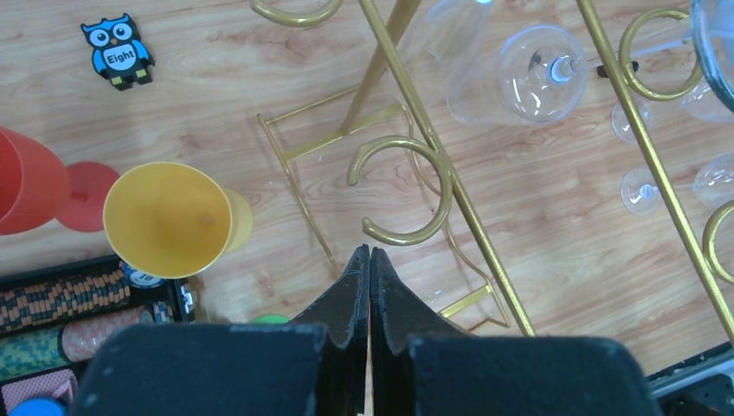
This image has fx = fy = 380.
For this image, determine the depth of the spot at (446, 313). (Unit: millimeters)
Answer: Roughly 471 millimeters from the viewpoint.
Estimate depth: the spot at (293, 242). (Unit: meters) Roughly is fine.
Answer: About 0.44 meters.
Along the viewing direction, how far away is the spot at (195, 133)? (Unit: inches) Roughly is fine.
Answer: Around 17 inches.
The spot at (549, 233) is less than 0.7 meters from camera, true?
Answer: yes
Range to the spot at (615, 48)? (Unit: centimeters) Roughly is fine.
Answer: Around 53 centimeters.
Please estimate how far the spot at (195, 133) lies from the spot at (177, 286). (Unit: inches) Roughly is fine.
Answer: Roughly 7 inches.
